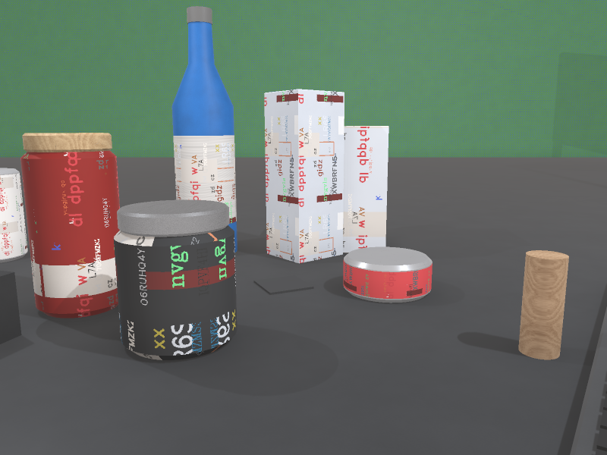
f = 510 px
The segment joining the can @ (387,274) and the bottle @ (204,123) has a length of 0.296 m.
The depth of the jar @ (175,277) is 0.331 m.
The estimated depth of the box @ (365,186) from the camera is 0.639 m.
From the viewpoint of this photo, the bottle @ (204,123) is 0.606 m away.
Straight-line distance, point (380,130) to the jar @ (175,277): 0.376 m.
